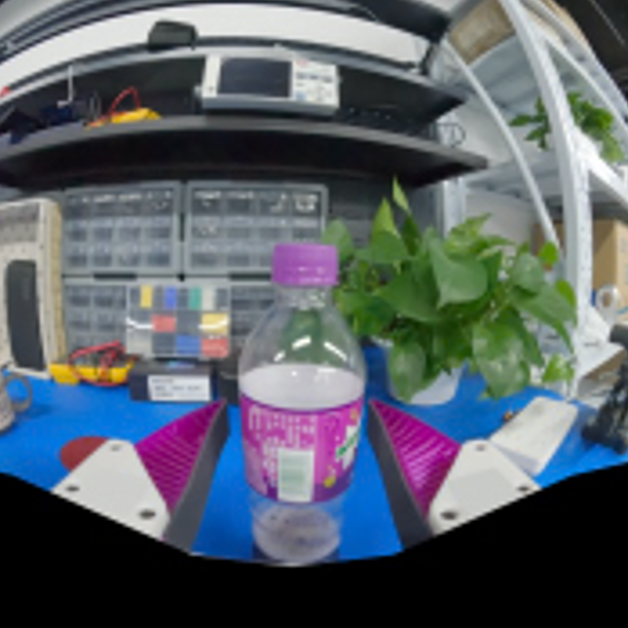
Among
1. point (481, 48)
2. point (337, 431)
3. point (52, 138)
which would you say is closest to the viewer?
point (337, 431)

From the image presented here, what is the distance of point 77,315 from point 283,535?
61.4 centimetres

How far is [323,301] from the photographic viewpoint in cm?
13.7

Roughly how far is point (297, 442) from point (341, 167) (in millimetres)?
673

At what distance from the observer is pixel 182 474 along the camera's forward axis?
92 mm

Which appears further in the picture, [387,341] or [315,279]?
[387,341]

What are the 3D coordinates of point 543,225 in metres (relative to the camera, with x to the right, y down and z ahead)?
(0.497, -0.171, 0.522)

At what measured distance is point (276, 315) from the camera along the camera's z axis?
138mm

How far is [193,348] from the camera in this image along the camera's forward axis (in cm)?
52.1

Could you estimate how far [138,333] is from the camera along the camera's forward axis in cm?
50.3

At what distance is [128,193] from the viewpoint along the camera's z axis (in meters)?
0.501

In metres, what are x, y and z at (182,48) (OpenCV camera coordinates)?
(-0.270, -0.550, 0.438)

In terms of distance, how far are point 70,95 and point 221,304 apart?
57.7 cm

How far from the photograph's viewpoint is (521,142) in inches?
36.02

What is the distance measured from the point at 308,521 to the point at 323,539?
0.029 metres

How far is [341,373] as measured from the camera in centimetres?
12.7

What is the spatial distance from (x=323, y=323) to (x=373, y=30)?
44.41 inches

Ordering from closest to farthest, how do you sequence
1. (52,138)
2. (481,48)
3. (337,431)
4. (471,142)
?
(337,431), (52,138), (481,48), (471,142)

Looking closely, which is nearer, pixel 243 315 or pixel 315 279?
pixel 315 279

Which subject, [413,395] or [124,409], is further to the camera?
[124,409]

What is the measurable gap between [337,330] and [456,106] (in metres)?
0.820

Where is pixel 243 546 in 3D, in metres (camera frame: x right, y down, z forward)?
(-0.054, 0.200, 0.205)

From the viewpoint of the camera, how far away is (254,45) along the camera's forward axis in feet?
2.078
